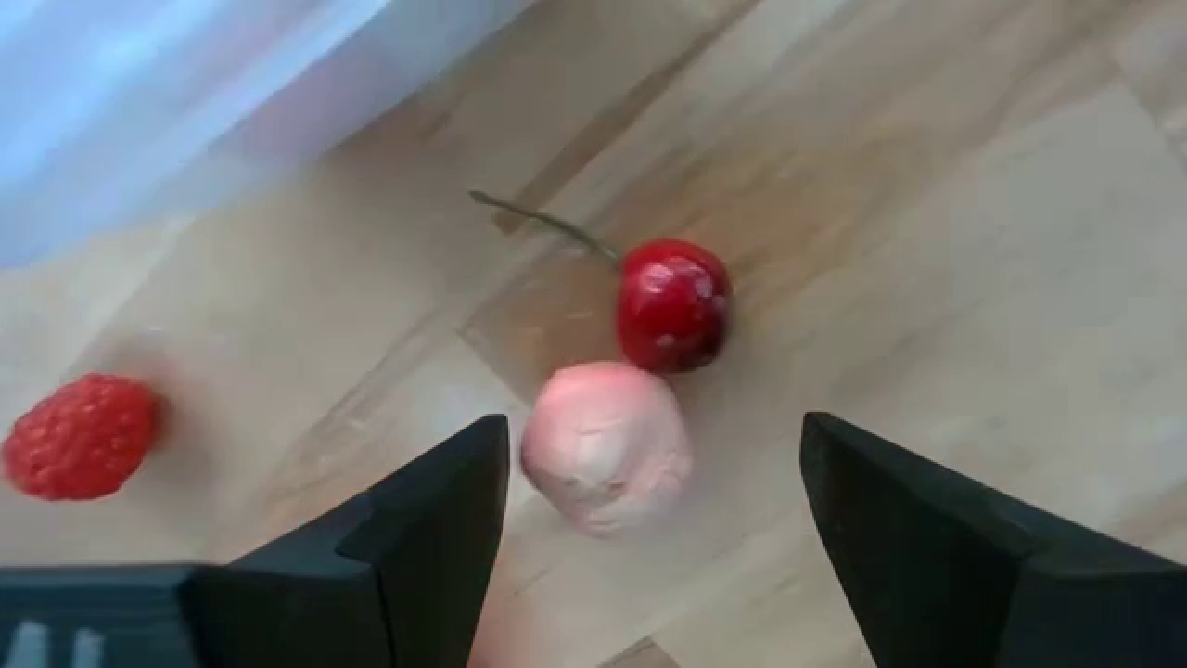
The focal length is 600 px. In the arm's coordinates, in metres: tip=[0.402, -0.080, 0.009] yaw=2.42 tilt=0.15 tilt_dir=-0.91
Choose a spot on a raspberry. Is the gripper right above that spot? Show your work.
Raspberry: at (80, 436)
Going straight down, the gripper lands at: (664, 436)
Gap right in the image ≈ -0.117 m
Gap up in the image ≈ -0.005 m
Image right, in the arm's axes = (cos(yaw), sin(yaw)) = (cos(2.42), sin(2.42)) = (-0.751, 0.661)
Image up, in the arm's axes = (-sin(yaw), cos(yaw)) = (-0.661, -0.751)
Move = gap right × image right + gap up × image up = -0.117 × (-0.751, 0.661) + (-0.005) × (-0.661, -0.751) = (0.091, -0.074) m
Goal = tip + move = (0.402, -0.080) + (0.091, -0.074) = (0.493, -0.154) m
Length of the move = √(0.091² + (-0.074)²) = 0.117 m
Lined up (within 0.02 m)? 0.117 ≥ 0.02, so no
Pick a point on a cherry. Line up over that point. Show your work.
Cherry: at (672, 307)
Going straight down, the gripper lands at: (664, 436)
Gap right in the image ≈ 0.001 m
Gap up in the image ≈ 0.025 m
Image right, in the arm's axes = (cos(yaw), sin(yaw)) = (cos(2.42), sin(2.42)) = (-0.751, 0.661)
Image up, in the arm's axes = (-sin(yaw), cos(yaw)) = (-0.661, -0.751)
Move = gap right × image right + gap up × image up = 0.001 × (-0.751, 0.661) + 0.025 × (-0.661, -0.751) = (-0.017, -0.018) m
Goal = tip + move = (0.402, -0.080) + (-0.017, -0.018) = (0.385, -0.098) m
Length of the move = √((-0.017)² + (-0.018)²) = 0.025 m
Lined up to begin with (within 0.02 m)? 0.025 ≥ 0.02, so no
